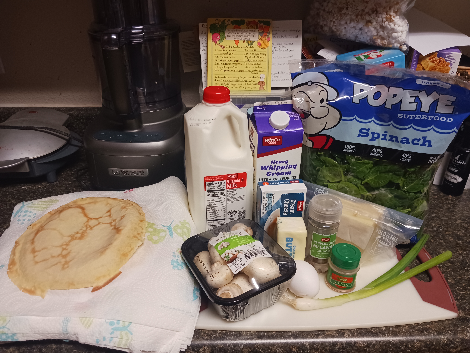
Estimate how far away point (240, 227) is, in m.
0.56
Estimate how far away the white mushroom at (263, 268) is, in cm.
49.7
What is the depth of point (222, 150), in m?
0.57
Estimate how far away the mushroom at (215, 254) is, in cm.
52.8
